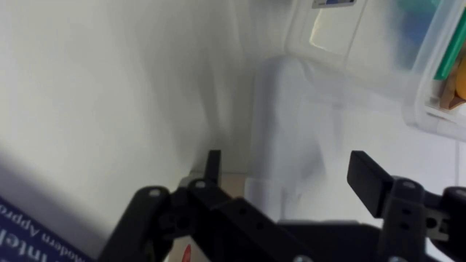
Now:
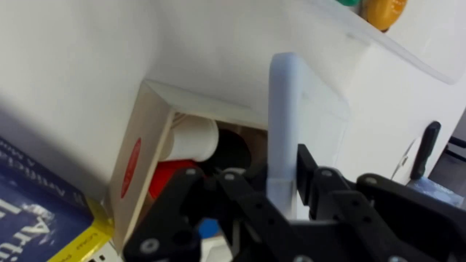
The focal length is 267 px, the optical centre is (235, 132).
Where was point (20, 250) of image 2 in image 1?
out of view
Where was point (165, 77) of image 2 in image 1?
[226, 166]
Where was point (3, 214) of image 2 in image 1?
out of view
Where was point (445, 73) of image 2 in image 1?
out of view
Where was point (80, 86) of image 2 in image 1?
[142, 182]
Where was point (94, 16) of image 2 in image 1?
[162, 116]
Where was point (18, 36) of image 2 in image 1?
[90, 142]
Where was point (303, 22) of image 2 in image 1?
[376, 97]
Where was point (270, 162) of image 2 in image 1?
moved
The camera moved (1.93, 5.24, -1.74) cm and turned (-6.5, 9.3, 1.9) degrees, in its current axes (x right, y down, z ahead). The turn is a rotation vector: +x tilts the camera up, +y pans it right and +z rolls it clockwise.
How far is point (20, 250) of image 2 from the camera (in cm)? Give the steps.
Match in image 1: out of view, so can't triangulate
Depth: about 16.9 cm
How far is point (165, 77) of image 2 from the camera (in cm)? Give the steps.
Match in image 1: (226, 166)
Lens distortion: small
With the camera's turn undone = (226, 166) rotated by (6.5, -9.3, -1.9) degrees = (183, 137)
Disparity in y = 137 - 77 = 60 px
Pixels from centre = 137 - 132 = 5 px
Depth = (focal length * move down - pixels from centre * move ahead) / disparity = (267 * 5.24 - 5 * (-1.74)) / 60 = (1399.08 - (-8.7)) / 60 = 1407.78 / 60 = 23.5 cm
